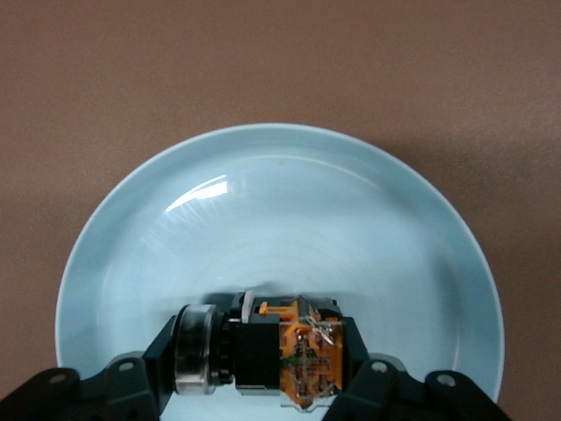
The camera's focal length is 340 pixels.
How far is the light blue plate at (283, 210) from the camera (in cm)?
13.8
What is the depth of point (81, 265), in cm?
14.3
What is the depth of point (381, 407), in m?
0.086
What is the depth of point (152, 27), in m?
0.148
